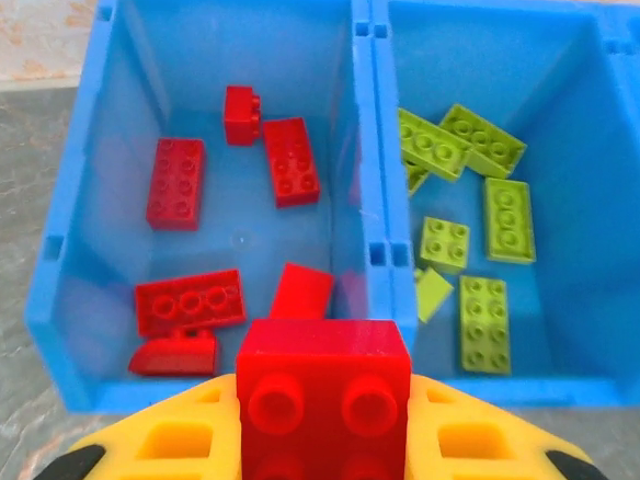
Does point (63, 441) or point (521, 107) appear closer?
point (63, 441)

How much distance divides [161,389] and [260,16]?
22.2 centimetres

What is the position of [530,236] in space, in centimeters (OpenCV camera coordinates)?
(15.3, -0.3, 31.3)

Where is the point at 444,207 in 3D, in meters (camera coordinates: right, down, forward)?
(0.095, -0.025, 0.330)

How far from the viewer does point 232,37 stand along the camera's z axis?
0.906 feet

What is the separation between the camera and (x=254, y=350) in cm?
6.8

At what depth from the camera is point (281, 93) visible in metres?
0.318

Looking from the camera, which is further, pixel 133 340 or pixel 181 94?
pixel 181 94

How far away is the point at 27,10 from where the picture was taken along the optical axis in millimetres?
307

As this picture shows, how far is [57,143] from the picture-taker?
1.063ft

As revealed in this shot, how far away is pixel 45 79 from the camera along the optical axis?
1.129 feet

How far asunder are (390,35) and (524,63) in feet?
0.366

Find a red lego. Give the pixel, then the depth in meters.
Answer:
(322, 410), 0.069 meters

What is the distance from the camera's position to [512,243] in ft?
1.019

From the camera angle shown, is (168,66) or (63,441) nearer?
(63,441)

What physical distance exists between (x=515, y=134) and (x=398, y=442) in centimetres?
33.4

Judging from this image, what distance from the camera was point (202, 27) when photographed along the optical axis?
269 mm

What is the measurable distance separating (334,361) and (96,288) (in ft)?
0.604
